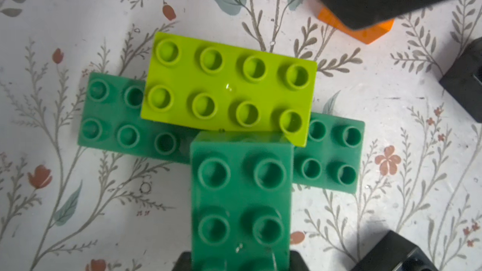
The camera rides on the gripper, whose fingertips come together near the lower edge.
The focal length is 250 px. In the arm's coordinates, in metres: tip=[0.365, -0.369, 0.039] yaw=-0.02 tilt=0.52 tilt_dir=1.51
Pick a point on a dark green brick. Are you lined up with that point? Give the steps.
Dark green brick: pixel (240, 202)
Spot straight below the gripper: (243, 263)
Error right in the image: about -0.002 m
Error up in the image: about 0.027 m
Image right, in the arm's axes = (cos(yaw), sin(yaw)) = (cos(-0.02), sin(-0.02)) = (1.000, -0.020)
Image up, in the arm's axes = (-sin(yaw), cos(yaw)) = (0.020, 1.000)
Move = error right * image right + error up * image up = -0.002 * (1.000, -0.020) + 0.027 * (0.020, 1.000) = (-0.001, 0.027) m
New position = tip + move = (0.365, -0.369) + (-0.001, 0.027) = (0.364, -0.342) m
Distance to move = sqrt((-0.001)^2 + 0.027^2) = 0.027 m
Lined up (within 0.02 m)? 0.027 >= 0.02, so no
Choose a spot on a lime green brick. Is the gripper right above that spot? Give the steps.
Lime green brick: pixel (228, 89)
Spot straight below the gripper: (243, 263)
Error right in the image: about -0.006 m
Error up in the image: about 0.061 m
Image right, in the arm's axes = (cos(yaw), sin(yaw)) = (cos(-0.02), sin(-0.02)) = (1.000, -0.020)
Image up, in the arm's axes = (-sin(yaw), cos(yaw)) = (0.020, 1.000)
Move = error right * image right + error up * image up = -0.006 * (1.000, -0.020) + 0.061 * (0.020, 1.000) = (-0.005, 0.061) m
New position = tip + move = (0.365, -0.369) + (-0.005, 0.061) = (0.360, -0.308) m
Distance to move = sqrt((-0.005)^2 + 0.061^2) = 0.061 m
Lined up (within 0.02 m)? 0.061 >= 0.02, so no
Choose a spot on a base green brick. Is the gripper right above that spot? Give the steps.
Base green brick: pixel (118, 124)
Spot straight below the gripper: (243, 263)
Error right in the image: about -0.058 m
Error up in the image: about 0.051 m
Image right, in the arm's axes = (cos(yaw), sin(yaw)) = (cos(-0.02), sin(-0.02)) = (1.000, -0.020)
Image up, in the arm's axes = (-sin(yaw), cos(yaw)) = (0.020, 1.000)
Move = error right * image right + error up * image up = -0.058 * (1.000, -0.020) + 0.051 * (0.020, 1.000) = (-0.057, 0.052) m
New position = tip + move = (0.365, -0.369) + (-0.057, 0.052) = (0.308, -0.317) m
Distance to move = sqrt((-0.057)^2 + 0.052^2) = 0.077 m
Lined up (within 0.02 m)? 0.077 >= 0.02, so no
